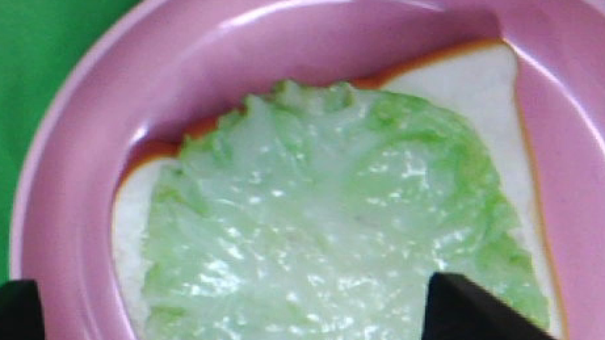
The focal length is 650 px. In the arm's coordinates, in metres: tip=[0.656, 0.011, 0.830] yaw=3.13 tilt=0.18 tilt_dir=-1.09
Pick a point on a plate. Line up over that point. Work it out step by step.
Plate: pixel (314, 7)
Spot straight below the gripper: (247, 213)
Offset right in the picture ≈ 0.017 m
Offset up in the picture ≈ 0.059 m
Picture right, in the arm's axes = (cos(yaw), sin(yaw)) = (cos(3.13), sin(3.13)) = (-1.000, 0.012)
Picture up, in the arm's axes = (-sin(yaw), cos(yaw)) = (-0.012, -1.000)
Move = offset right × picture right + offset up × picture up = 0.017 × (-1.000, 0.012) + 0.059 × (-0.012, -1.000) = (-0.018, -0.059) m
New position = tip + move = (0.656, 0.011) + (-0.018, -0.059) = (0.638, -0.048) m
Length of the move = √((-0.018)² + (-0.059)²) = 0.062 m
Lined up to begin with (within 0.02 m)? 0.062 ≥ 0.02, so no
